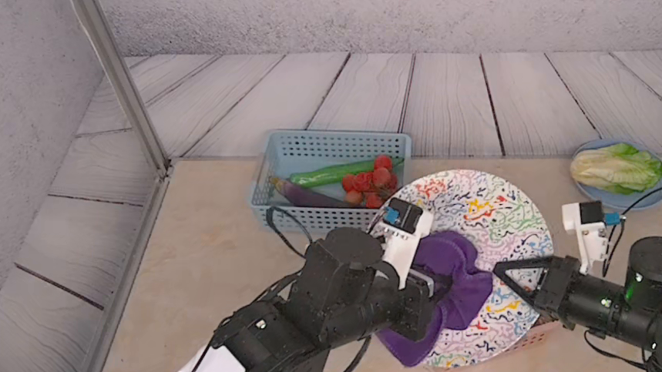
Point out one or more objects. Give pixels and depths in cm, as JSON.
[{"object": "purple eggplant", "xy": [298, 192], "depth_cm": 116.1}, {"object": "green cucumber", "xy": [380, 164], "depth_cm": 116.9}, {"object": "green lettuce head", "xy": [626, 169], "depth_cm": 113.1}]
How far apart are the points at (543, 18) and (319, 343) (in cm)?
74.4
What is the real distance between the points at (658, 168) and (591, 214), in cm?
54.6
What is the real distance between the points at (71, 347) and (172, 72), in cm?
52.1
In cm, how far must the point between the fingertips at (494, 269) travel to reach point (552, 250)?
7.2
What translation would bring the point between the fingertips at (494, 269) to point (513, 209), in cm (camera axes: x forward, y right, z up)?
2.4, 2.8, 7.2
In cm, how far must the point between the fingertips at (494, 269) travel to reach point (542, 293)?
9.3
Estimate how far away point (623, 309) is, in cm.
60.5
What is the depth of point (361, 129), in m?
1.22
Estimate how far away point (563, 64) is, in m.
1.10
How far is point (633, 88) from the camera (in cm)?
114.5
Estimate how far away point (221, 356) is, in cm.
49.9
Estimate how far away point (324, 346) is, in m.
0.54
